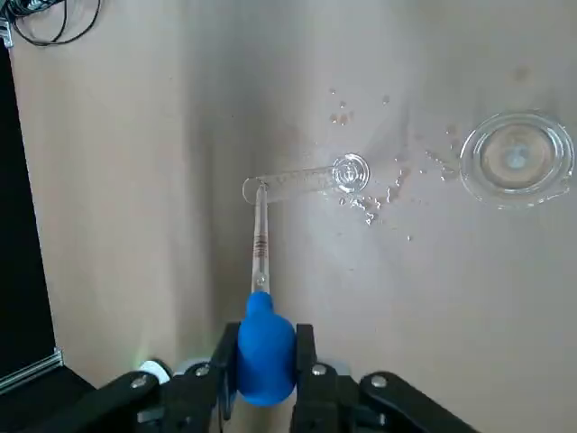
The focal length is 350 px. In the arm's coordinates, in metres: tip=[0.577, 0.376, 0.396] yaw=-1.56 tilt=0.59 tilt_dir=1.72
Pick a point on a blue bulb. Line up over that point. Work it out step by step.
Blue bulb: pixel (264, 348)
Where the gripper would land: (443, 210)
Error right in the picture ~ 0.013 m (measured in the arm's xy plane; from this camera angle, the point appears left of the landing spot)
Error up in the picture ~ 0.012 m (measured in the arm's xy plane; from this camera angle, the point appears below the landing spot)
Picture right, in the arm's axes = (cos(yaw), sin(yaw)) = (cos(-1.56), sin(-1.56)) = (0.011, -1.000)
Picture up, in the arm's axes = (-sin(yaw), cos(yaw)) = (1.000, 0.011)
Move = error right * picture right + error up * picture up = 0.013 * (0.011, -1.000) + 0.012 * (1.000, 0.011) = (0.012, -0.013) m
Goal = tip + move = (0.577, 0.376) + (0.012, -0.013) = (0.589, 0.363) m
Length of the move = sqrt(0.012**2 + (-0.013)**2) = 0.018 m
Lined up before the move (within 0.02 m)? 0.018 < 0.02, so yes
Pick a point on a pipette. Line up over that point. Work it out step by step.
Pipette: pixel (262, 297)
Where the gripper would land: (443, 210)
Error right in the picture ~ -0.009 m
Error up in the picture ~ 0.017 m (measured in the arm's xy plane; from this camera angle, the point appears below the landing spot)
Picture right, in the arm's axes = (cos(yaw), sin(yaw)) = (cos(-1.56), sin(-1.56)) = (0.011, -1.000)
Picture up, in the arm's axes = (-sin(yaw), cos(yaw)) = (1.000, 0.011)
Move = error right * picture right + error up * picture up = -0.009 * (0.011, -1.000) + 0.017 * (1.000, 0.011) = (0.017, 0.009) m
Goal = tip + move = (0.577, 0.376) + (0.017, 0.009) = (0.594, 0.385) m
Length of the move = sqrt(0.017**2 + 0.009**2) = 0.019 m
Lined up before the move (within 0.02 m)? 0.019 < 0.02, so yes
